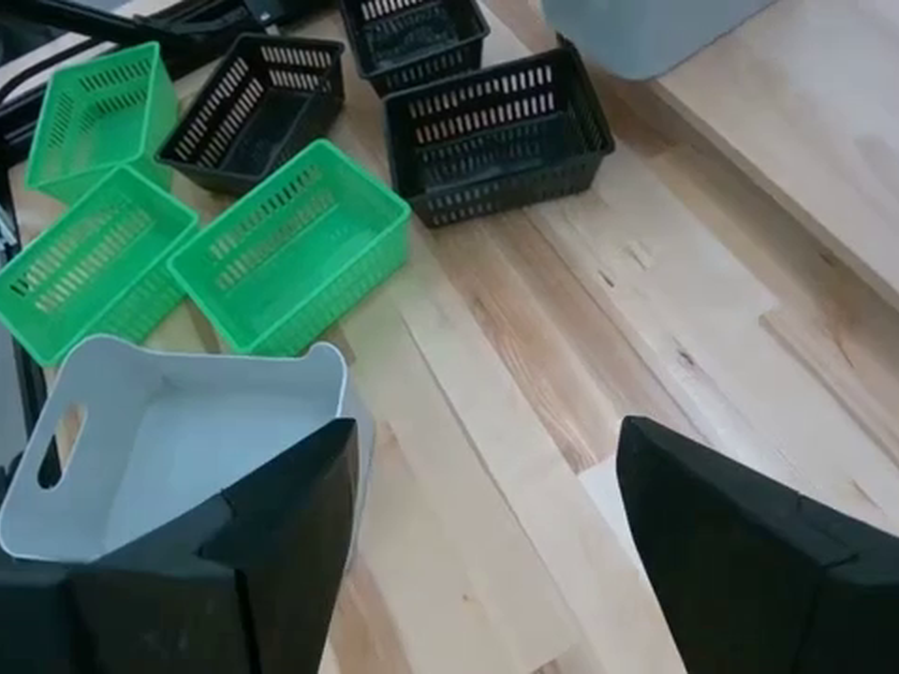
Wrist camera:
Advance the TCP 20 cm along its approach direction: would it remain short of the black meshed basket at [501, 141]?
yes

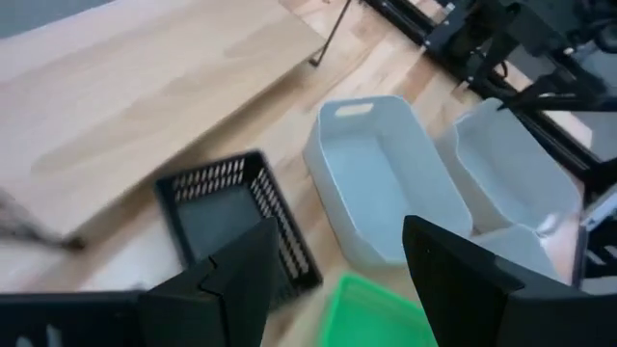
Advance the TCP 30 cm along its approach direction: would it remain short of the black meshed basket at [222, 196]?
no

